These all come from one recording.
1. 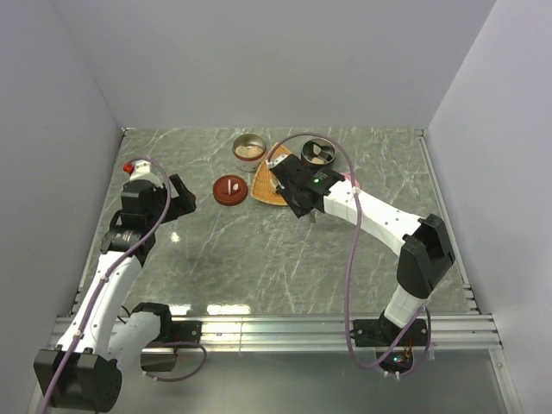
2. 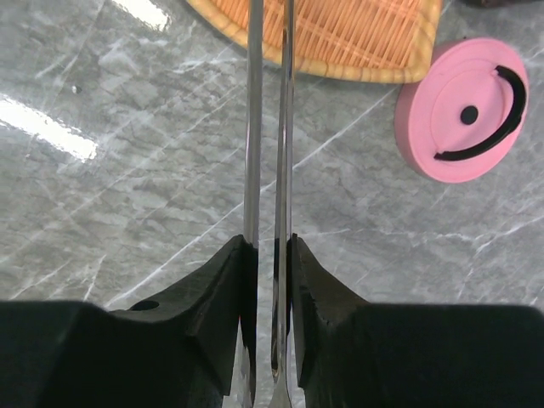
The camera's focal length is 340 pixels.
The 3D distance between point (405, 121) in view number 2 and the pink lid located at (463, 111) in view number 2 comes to 5.5 centimetres.
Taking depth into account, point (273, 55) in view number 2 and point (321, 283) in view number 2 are 18.0 centimetres apart.
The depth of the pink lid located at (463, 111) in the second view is 28.4 centimetres.
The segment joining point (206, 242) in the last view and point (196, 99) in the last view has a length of 11.7 centimetres.
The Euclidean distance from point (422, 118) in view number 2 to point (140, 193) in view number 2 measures 23.5 centimetres.
